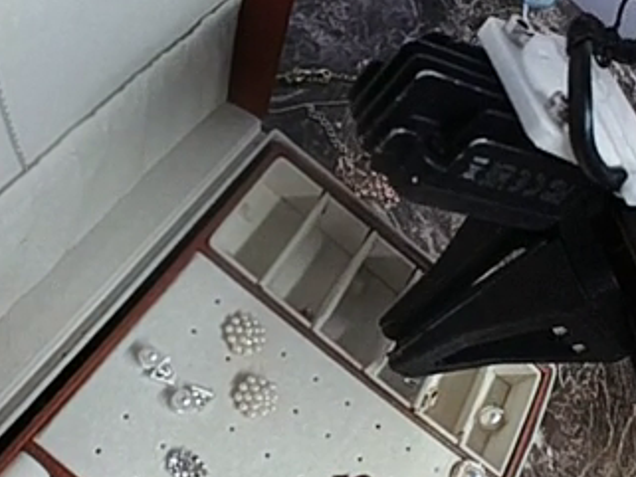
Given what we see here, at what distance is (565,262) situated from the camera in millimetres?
179

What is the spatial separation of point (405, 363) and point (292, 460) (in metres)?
0.049

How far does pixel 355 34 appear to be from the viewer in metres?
0.423

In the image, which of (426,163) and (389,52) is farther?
(389,52)

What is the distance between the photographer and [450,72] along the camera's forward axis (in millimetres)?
131

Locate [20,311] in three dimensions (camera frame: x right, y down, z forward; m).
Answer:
(-0.090, 0.024, 0.195)

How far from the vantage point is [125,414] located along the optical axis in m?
0.197

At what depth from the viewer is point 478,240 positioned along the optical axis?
203 mm

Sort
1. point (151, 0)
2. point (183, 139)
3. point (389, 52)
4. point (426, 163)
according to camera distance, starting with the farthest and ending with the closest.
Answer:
point (389, 52), point (183, 139), point (151, 0), point (426, 163)

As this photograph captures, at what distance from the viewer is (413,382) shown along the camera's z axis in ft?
0.848

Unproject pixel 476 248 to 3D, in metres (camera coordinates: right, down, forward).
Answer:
(0.048, 0.004, 0.204)

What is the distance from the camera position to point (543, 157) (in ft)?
0.433

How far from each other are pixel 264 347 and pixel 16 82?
0.410 feet

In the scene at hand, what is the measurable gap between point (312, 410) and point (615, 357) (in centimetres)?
10.1

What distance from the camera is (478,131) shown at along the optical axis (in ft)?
0.413

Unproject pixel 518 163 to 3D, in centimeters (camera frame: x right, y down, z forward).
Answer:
(4.0, -1.4, 13.3)

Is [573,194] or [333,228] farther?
[333,228]

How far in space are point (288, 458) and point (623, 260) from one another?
0.120 metres

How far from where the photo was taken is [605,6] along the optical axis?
25.97 inches

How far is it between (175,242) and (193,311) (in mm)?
26

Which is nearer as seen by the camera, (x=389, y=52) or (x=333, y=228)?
(x=333, y=228)

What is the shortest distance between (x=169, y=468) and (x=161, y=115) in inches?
4.55

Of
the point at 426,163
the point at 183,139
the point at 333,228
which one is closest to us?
the point at 426,163
